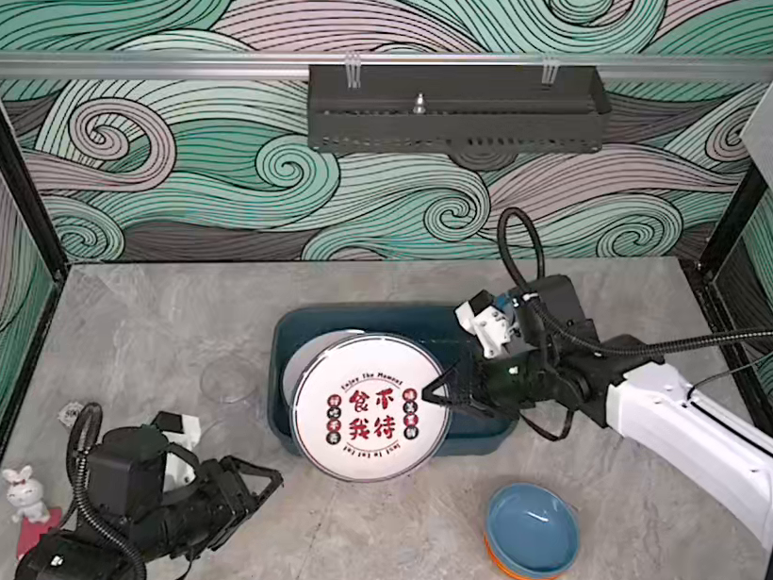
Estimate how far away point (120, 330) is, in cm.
115.1
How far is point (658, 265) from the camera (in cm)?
127.1
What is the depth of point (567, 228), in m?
1.248
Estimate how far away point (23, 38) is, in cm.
96.4
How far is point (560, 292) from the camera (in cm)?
67.9
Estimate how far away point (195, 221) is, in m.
1.257
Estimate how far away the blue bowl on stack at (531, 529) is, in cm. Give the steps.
Opposite edges: (486, 506), (576, 552)
Real size ≈ 12.0 cm
Size in the image = sqrt((576 - 486)^2 + (552 - 506)^2) = 101 px
Focal length ≈ 690 px
Distance = focal length * real size / size in the image = 690 * 12.0 / 101 = 82.0 cm
